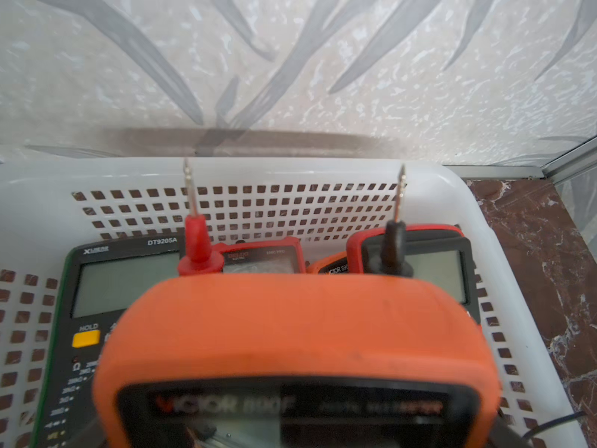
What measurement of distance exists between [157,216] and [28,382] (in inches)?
4.44

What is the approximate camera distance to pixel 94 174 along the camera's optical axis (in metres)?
0.150

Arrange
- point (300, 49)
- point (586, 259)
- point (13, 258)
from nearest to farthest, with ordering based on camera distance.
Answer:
point (13, 258) < point (300, 49) < point (586, 259)

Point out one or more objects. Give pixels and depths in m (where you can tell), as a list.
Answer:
- orange case (332, 267)
- basket (445, 182): 0.221 m
- orange multimeter (290, 330)
- green-edged multimeter (64, 348): 0.144 m

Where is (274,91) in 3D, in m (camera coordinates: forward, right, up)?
(0.240, -0.023, 0.119)

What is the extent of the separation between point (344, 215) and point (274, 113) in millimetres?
124

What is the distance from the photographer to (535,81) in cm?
28.8

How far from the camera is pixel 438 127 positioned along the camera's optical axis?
0.330 meters

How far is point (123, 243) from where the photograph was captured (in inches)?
7.15

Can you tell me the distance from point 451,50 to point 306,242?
219mm

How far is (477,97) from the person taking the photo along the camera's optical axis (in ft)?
0.967

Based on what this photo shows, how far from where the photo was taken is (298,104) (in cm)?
25.8

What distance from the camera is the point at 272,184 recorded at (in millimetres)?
188

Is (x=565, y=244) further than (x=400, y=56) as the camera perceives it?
Yes

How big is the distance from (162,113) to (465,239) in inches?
10.94

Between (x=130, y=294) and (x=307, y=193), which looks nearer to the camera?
(x=130, y=294)

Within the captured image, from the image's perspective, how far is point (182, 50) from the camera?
19.4 cm

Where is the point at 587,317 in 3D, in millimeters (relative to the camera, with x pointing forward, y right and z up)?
(338, 387, -117)
